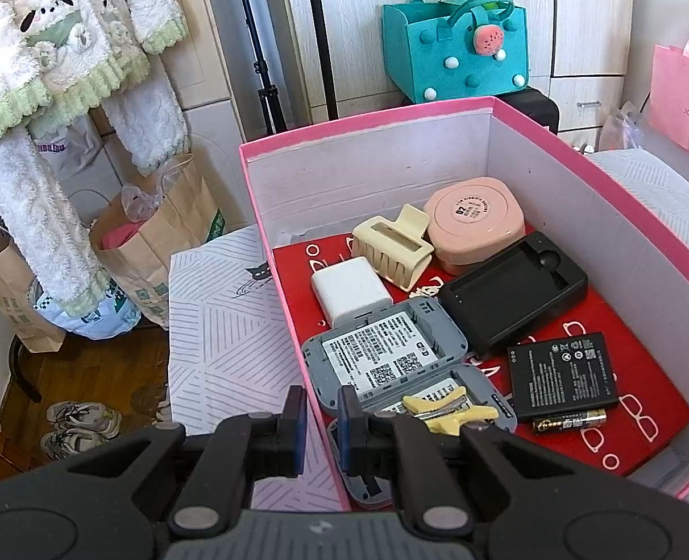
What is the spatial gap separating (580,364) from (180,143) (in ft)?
3.265

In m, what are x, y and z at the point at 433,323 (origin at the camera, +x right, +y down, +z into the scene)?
(0.056, 0.027, 0.262)

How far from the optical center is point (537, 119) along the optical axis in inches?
33.72

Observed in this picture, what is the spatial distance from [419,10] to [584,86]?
2.133 ft

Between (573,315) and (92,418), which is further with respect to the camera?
(92,418)

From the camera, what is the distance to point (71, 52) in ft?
1.540

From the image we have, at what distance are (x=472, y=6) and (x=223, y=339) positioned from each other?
73.9 cm

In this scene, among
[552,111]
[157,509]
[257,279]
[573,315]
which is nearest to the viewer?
[157,509]

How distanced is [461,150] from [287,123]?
97.3 cm

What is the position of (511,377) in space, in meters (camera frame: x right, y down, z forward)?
(0.098, 0.055, 0.229)

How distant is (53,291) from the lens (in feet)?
1.911

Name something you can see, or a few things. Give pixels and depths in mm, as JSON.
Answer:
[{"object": "small battery", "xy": [569, 420], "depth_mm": 198}, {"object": "flat black battery", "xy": [564, 375], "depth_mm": 217}, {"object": "pink round case", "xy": [476, 218], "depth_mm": 296}, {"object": "white adapter", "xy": [351, 289], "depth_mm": 279}, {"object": "black charger tray", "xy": [518, 289], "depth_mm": 258}, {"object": "pink box", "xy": [655, 241], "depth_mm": 191}]

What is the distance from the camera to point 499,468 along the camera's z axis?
0.071 metres

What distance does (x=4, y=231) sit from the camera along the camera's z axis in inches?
33.21

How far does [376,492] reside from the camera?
190mm

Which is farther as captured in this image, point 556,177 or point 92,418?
point 92,418

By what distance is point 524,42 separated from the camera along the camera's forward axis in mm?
763

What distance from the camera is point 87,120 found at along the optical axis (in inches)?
34.85
